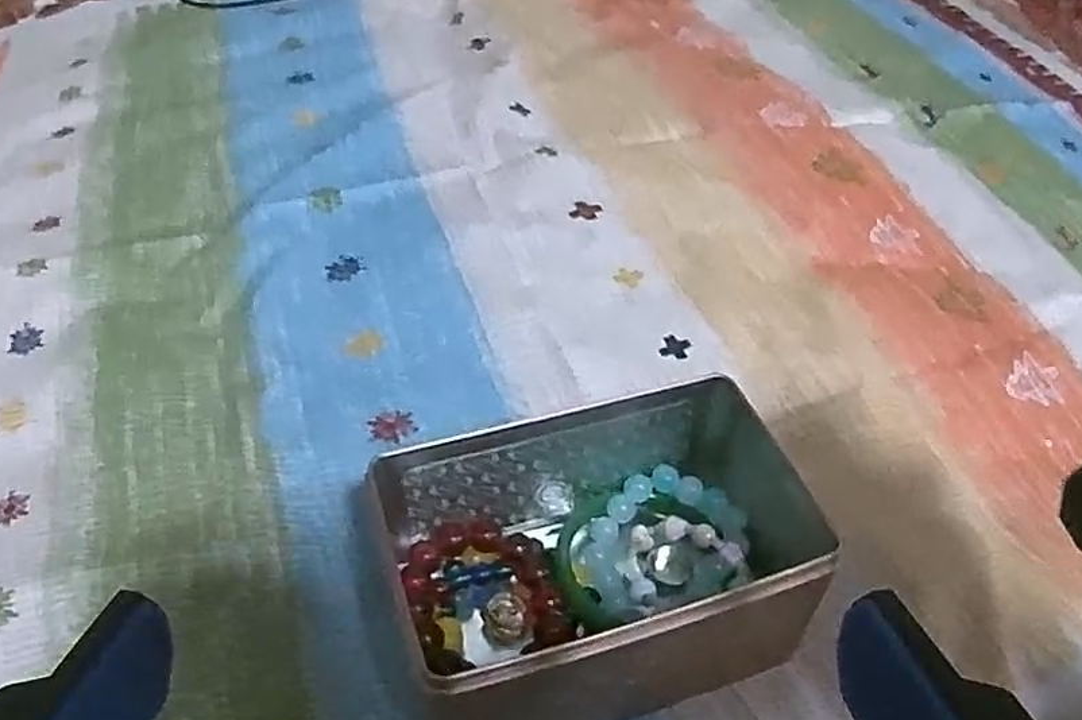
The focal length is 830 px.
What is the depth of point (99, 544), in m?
0.321
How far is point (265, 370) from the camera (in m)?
0.397
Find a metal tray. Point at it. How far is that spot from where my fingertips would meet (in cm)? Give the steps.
Where the fingertips would meet: at (501, 588), depth ≈ 13.1 cm
Metal tray: at (522, 471), depth ≈ 31.4 cm
Forward = object depth − fingertip depth = 31.4 − 13.1 = 18.3 cm
Right of the fingertips ≈ 0.8 cm
Down from the fingertips ≈ 0.3 cm
Distance = √(forward² + right² + down²) = √(18.3² + 0.8² + 0.3²) = 18.3 cm
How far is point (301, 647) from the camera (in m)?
0.294
